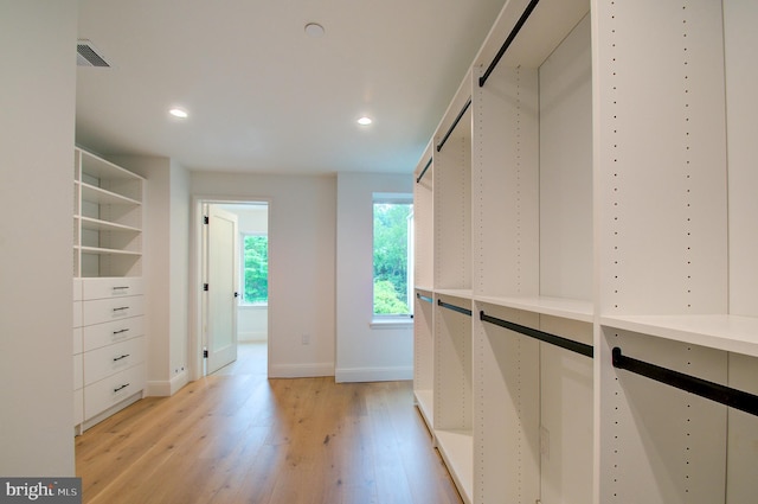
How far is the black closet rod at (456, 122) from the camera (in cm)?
190.9
